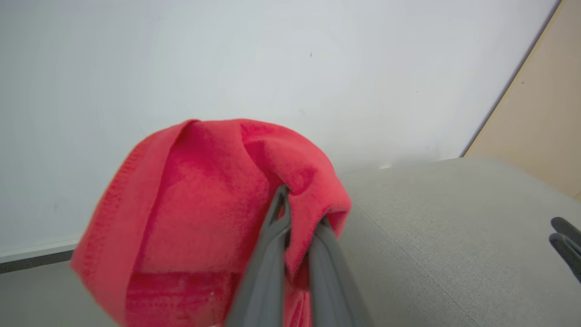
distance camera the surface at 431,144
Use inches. 48.7 inches
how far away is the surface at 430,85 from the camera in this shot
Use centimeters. 92.9 centimeters
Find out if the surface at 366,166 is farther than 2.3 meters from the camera No
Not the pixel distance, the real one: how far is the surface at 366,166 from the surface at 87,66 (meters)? 0.987 meters
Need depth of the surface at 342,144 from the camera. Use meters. 0.878 meters
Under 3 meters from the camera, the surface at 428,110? Yes
